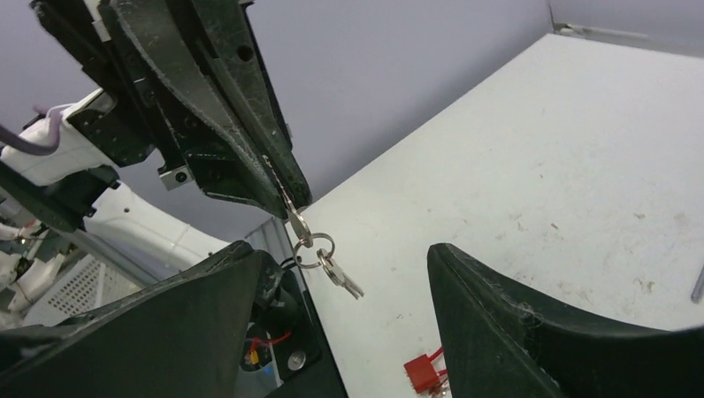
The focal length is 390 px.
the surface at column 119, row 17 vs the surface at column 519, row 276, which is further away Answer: surface at column 519, row 276
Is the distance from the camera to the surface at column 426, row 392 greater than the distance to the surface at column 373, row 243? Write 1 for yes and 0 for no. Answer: 0
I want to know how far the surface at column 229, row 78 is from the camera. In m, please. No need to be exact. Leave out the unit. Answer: 0.18
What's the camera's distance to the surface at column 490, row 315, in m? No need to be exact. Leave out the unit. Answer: 0.08
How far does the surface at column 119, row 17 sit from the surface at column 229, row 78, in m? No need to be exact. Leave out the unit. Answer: 0.05
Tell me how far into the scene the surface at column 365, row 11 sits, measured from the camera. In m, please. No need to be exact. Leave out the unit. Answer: 0.72
